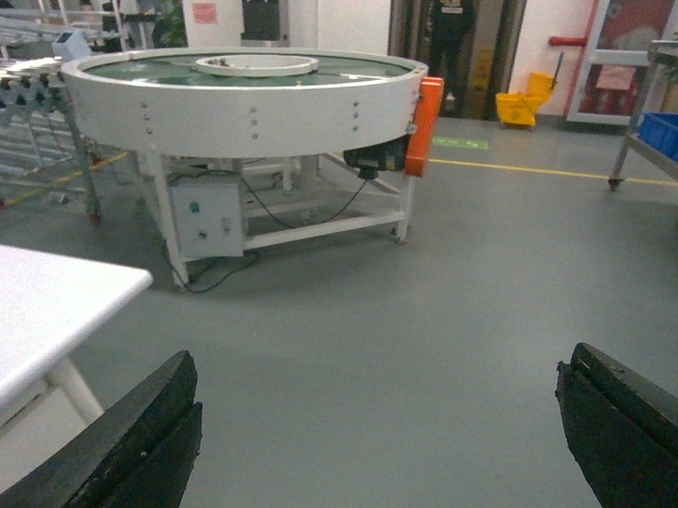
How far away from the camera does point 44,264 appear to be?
61.4 cm

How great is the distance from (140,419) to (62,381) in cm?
68.7

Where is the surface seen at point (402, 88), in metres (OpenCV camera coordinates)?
(0.254, -0.666, 1.790)

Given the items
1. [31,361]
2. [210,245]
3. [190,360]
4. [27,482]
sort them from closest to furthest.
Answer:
1. [27,482]
2. [190,360]
3. [31,361]
4. [210,245]

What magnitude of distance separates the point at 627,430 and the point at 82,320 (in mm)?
559

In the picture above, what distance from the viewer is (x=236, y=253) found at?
5.950ft

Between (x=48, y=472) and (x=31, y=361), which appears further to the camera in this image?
(x=31, y=361)

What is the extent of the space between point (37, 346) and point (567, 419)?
52.7 centimetres

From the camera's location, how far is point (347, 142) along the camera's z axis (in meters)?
1.675

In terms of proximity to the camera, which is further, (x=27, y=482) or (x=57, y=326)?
(x=57, y=326)

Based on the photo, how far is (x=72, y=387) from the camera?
2.116ft

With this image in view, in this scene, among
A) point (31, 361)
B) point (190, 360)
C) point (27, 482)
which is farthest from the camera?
point (31, 361)

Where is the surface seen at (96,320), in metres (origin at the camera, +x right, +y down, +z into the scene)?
(-0.288, 0.079, 0.526)

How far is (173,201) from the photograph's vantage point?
1671 millimetres

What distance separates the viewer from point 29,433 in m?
0.585

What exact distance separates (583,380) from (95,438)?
9.2 centimetres

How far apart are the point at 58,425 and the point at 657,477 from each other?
0.743 meters

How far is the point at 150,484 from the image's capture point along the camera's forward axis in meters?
0.079

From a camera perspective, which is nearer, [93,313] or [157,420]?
[157,420]

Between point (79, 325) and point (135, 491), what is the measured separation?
0.506 metres

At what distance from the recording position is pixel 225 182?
1690 millimetres

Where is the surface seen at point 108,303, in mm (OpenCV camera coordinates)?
(-283, 62, 545)

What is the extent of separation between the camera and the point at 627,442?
7.6cm
